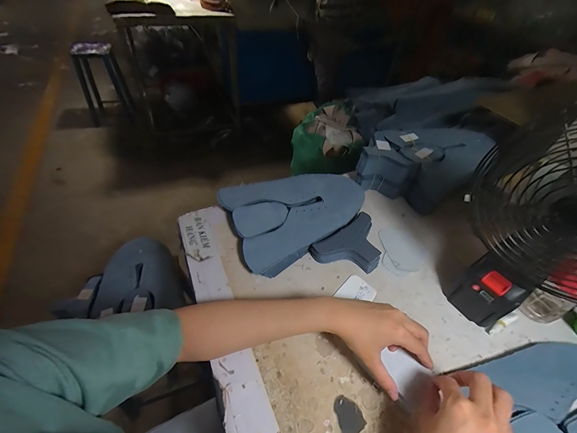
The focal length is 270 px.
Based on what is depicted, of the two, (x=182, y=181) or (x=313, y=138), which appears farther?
(x=182, y=181)

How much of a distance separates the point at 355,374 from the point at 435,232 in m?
0.342

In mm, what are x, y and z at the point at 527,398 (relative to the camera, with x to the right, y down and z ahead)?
(316, 241, 358)

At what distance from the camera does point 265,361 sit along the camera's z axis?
0.378 m

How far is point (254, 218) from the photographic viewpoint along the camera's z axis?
0.517 m

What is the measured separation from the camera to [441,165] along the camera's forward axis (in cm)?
55.9

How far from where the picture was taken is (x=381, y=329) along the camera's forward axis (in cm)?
32.3

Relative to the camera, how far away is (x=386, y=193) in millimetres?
626

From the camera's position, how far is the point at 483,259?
16.02 inches

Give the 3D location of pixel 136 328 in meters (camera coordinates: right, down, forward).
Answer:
(-0.169, 0.125, 0.302)

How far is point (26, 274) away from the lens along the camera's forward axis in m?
1.560

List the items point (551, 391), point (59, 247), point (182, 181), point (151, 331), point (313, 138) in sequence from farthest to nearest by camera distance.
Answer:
1. point (182, 181)
2. point (59, 247)
3. point (313, 138)
4. point (551, 391)
5. point (151, 331)

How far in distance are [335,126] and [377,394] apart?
1.086 m

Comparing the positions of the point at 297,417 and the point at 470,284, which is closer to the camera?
the point at 297,417

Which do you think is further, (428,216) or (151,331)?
(428,216)

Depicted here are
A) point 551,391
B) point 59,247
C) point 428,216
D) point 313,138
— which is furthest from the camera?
point 59,247

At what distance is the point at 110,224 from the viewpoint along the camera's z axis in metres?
1.716

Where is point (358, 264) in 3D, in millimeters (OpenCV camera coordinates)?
(126, 87, 487)

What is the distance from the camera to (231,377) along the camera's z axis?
0.360 meters

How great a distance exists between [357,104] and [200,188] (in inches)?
45.06

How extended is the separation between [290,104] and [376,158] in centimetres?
199.3

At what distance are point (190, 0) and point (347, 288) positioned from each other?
2.493 metres

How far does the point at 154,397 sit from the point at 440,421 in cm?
106.0
